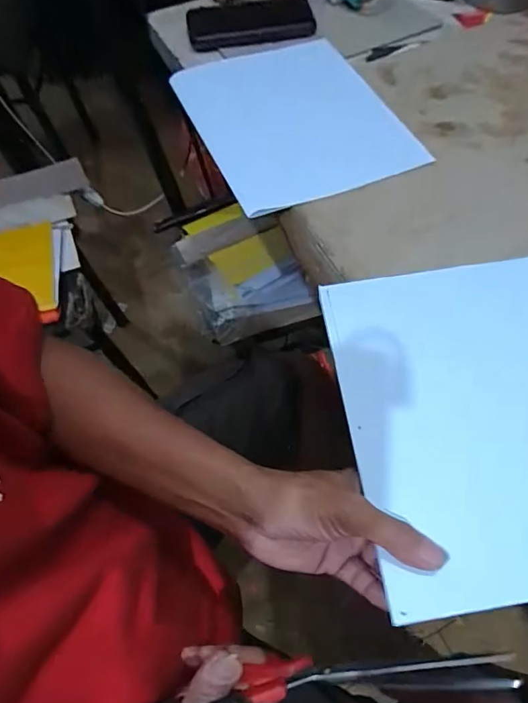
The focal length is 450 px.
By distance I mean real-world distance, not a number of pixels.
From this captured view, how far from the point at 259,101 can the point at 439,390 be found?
1.500ft

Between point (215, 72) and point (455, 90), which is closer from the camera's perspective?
point (455, 90)

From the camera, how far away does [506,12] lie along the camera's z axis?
0.661 metres

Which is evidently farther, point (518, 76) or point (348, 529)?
point (518, 76)

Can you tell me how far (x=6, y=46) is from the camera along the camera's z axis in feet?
4.507

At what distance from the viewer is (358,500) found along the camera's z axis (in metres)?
0.280

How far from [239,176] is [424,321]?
38.1 centimetres

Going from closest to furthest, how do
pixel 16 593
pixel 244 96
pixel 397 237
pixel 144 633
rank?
pixel 16 593 < pixel 144 633 < pixel 397 237 < pixel 244 96

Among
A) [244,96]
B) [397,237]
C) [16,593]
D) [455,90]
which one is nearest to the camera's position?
[16,593]

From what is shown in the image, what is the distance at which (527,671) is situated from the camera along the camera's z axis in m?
0.733

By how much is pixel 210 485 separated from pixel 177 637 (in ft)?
0.499

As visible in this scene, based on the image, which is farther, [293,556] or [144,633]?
[144,633]

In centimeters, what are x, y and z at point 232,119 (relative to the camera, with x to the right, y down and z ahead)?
(-3.3, -28.1, 64.6)

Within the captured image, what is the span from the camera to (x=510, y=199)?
1.505ft

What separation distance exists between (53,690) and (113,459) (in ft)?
0.522

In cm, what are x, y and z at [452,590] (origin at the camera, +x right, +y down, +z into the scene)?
(12.0, 15.3, 25.4)

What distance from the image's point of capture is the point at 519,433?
0.312m

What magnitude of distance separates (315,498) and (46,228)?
34.04 inches

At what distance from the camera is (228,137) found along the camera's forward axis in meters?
0.653

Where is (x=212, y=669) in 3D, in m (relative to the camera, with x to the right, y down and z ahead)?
(-0.031, 0.194, 0.246)

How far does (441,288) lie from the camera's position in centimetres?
39.2

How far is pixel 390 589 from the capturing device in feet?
0.867

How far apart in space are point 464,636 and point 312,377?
0.653 meters
